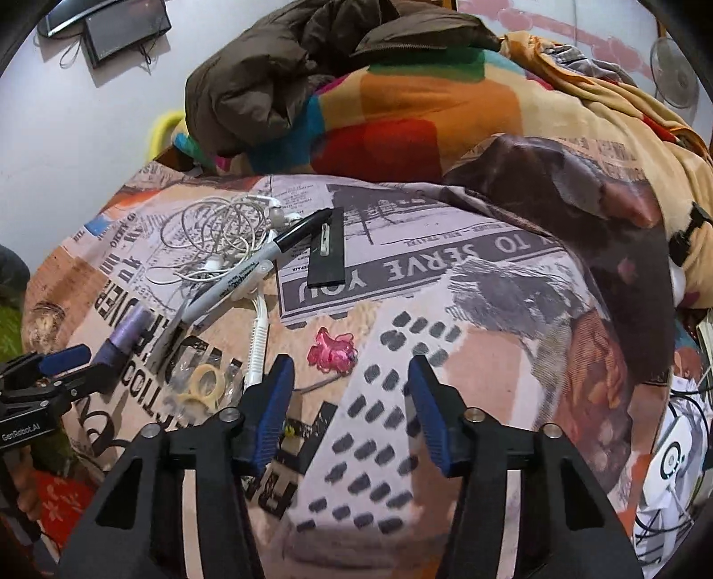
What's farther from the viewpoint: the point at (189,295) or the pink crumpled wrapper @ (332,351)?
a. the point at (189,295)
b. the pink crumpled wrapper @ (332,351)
a
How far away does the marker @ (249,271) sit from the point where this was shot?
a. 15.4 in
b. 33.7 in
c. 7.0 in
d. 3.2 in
c
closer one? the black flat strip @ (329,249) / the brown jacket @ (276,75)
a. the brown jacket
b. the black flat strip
b
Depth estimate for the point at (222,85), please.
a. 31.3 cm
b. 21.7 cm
b
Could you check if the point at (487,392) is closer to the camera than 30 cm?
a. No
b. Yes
b
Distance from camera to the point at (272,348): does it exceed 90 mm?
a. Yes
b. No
a
